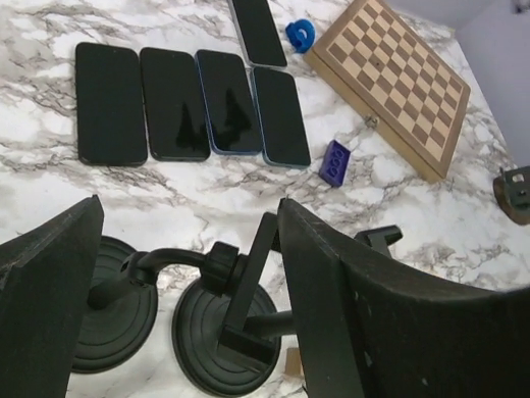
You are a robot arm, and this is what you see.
Do the gripper's fingertips sit within 10 centimetres of the black round-based phone stand located at (200, 311), measured in a straight line?
No.
Is the dark phone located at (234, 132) offset to the left relative to the end effector?
No.
Does the black round-based phone stand located at (200, 311) need to move down or up in the image so that it reaches the dark phone?
Up.
